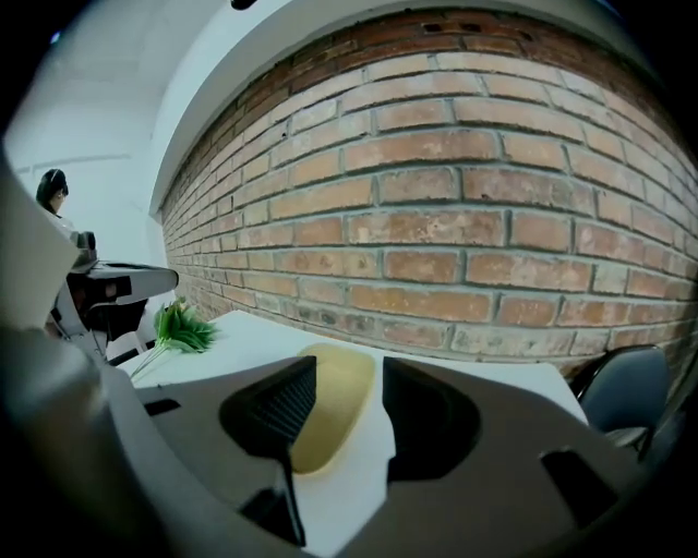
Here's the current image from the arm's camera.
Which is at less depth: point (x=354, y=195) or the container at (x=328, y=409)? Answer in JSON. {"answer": "container at (x=328, y=409)"}
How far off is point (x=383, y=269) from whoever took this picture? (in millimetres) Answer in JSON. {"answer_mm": 252}
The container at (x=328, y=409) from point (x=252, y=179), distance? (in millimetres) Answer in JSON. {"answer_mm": 487}
